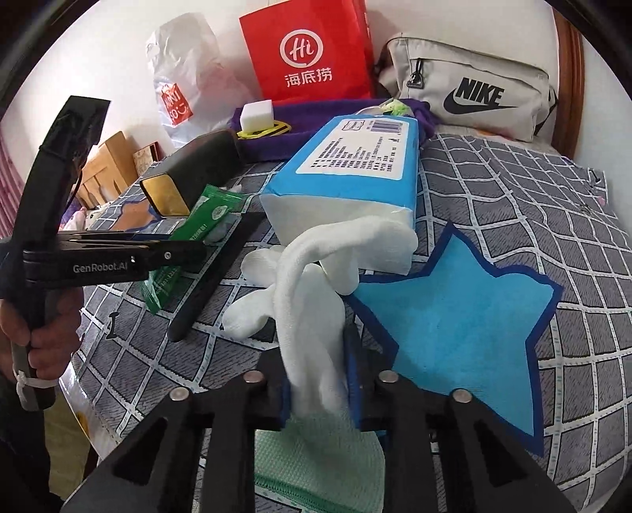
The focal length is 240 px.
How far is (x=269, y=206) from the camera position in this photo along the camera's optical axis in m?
0.14

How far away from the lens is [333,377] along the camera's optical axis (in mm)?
94

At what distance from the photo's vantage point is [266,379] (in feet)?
0.26

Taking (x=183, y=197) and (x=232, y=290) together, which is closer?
(x=232, y=290)

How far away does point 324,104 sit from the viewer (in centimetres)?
38.5

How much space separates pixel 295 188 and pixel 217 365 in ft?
0.37

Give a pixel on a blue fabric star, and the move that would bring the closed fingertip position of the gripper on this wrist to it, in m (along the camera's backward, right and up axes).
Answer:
[458, 316], offset (0.011, 0.075, 0.010)

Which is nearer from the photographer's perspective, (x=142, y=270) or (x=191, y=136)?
(x=142, y=270)

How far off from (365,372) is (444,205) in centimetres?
16.2

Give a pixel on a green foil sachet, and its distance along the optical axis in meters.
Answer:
[208, 214], 0.195 meters

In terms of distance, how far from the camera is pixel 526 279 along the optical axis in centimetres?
11.5

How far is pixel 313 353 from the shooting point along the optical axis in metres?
0.10

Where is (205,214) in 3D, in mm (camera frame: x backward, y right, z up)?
(-195, -103, 48)

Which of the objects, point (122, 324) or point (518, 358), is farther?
point (122, 324)

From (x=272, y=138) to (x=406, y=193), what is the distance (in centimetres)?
22.1

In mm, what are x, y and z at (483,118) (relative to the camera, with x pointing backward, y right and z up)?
(-292, 282, 262)

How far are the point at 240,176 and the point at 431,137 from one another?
25.2 cm

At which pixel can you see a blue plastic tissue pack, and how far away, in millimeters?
(352, 158), 141 millimeters

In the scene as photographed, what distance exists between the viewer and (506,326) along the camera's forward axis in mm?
104

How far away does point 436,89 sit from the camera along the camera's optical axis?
0.29m

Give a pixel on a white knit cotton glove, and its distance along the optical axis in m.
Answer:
(312, 300), 0.107 m
